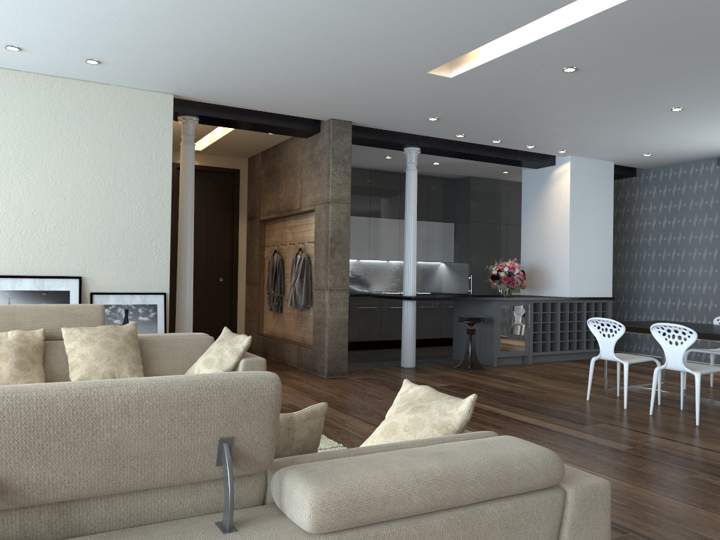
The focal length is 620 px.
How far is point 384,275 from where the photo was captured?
436 inches

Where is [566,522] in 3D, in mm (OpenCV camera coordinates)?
(592, 726, 1790)

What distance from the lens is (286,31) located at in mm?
4643

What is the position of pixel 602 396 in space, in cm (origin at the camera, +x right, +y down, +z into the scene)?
(249, 130, 640)

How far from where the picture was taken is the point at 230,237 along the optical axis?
9688 millimetres

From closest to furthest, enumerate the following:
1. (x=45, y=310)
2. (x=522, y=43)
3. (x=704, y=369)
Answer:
(x=45, y=310)
(x=522, y=43)
(x=704, y=369)

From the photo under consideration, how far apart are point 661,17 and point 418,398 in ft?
11.2

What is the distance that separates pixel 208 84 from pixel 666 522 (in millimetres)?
5131

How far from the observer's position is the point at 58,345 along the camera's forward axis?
14.4ft

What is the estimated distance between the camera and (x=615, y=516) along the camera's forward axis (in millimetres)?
3141

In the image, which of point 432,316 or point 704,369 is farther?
point 432,316

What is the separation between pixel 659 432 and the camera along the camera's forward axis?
16.1 feet

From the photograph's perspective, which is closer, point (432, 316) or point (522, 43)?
point (522, 43)

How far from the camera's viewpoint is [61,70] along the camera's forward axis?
5637mm

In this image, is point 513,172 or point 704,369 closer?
point 704,369

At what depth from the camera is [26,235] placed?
568cm

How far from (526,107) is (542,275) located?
3.58m

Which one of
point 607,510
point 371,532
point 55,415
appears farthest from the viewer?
point 607,510

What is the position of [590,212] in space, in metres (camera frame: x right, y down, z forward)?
(3.42, -0.85, 9.25)

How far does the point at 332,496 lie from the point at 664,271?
31.4 feet

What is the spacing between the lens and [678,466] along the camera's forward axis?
4010 millimetres

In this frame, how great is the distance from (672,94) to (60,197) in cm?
590

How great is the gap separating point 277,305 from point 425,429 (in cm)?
654
